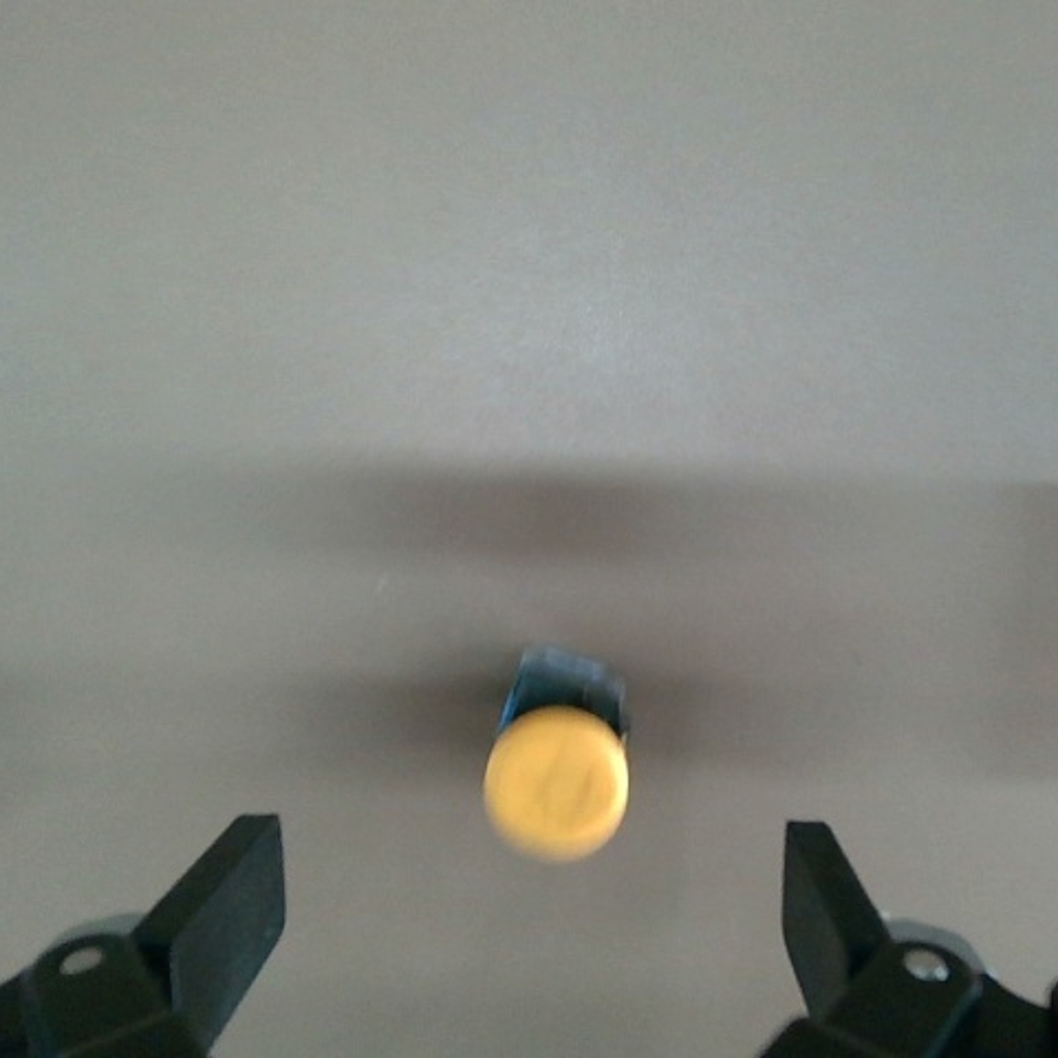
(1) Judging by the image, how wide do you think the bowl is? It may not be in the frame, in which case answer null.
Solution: null
